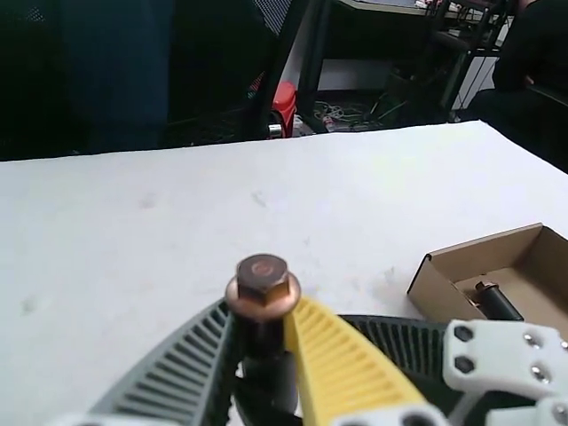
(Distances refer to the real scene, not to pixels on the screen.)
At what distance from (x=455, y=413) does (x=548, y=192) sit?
1.799 feet

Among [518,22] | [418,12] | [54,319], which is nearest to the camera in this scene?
[54,319]

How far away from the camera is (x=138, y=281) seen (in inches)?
12.77

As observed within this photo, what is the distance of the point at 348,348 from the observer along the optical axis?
0.09 metres

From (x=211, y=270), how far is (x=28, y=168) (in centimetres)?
24.6

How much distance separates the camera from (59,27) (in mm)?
457

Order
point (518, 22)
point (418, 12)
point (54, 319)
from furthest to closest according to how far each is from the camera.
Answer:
point (418, 12), point (518, 22), point (54, 319)

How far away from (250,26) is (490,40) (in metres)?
1.71

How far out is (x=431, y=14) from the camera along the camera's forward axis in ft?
7.62

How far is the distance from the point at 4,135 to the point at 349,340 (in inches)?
28.38

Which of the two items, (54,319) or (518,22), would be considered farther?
(518,22)

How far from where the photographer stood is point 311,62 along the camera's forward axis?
239.1cm

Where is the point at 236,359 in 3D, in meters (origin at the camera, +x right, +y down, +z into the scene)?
(-0.013, 0.037, 0.103)

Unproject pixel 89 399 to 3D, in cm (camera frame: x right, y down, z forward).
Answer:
(-12.0, 11.4, 24.7)

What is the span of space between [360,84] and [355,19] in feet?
1.81

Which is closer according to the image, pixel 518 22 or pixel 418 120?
pixel 518 22

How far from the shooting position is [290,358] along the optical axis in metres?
0.12

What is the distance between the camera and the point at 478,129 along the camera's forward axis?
0.69m

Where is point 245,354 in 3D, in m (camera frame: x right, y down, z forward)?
(-0.011, 0.040, 0.115)

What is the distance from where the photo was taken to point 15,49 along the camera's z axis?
51.1 centimetres

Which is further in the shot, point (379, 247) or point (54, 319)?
point (379, 247)

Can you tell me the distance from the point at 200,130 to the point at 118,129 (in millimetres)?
269

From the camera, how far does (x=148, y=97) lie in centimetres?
50.0
